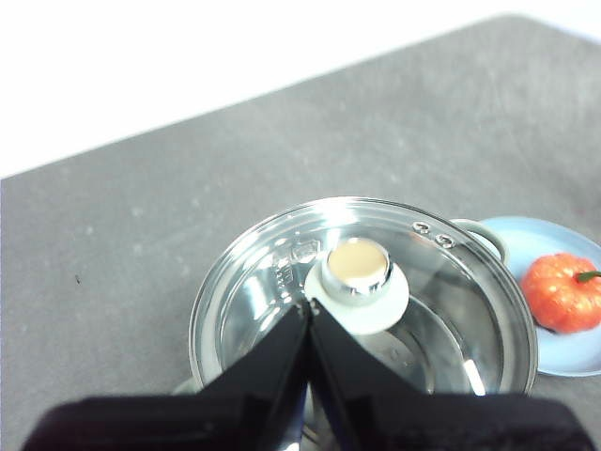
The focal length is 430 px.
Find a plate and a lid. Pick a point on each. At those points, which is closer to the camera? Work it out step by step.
Plate: pixel (570, 354), depth ≈ 42.4 cm
Lid: pixel (454, 331), depth ≈ 36.7 cm
Depths: 36.7 < 42.4
Closer: lid
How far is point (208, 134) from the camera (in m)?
0.74
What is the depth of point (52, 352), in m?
0.46
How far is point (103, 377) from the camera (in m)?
0.44
